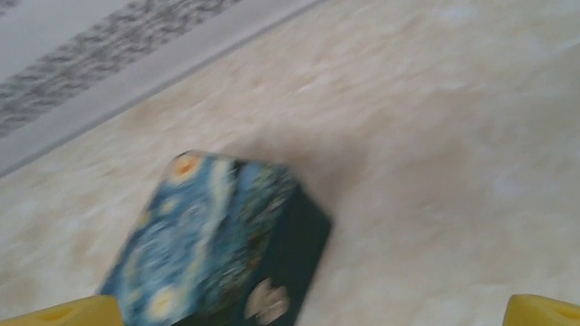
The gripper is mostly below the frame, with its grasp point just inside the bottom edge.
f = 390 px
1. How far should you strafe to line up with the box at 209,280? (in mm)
left 65 millimetres
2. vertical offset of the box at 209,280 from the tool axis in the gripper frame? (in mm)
down 99 millimetres
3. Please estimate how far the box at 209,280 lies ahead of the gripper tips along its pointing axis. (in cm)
12.2 centimetres
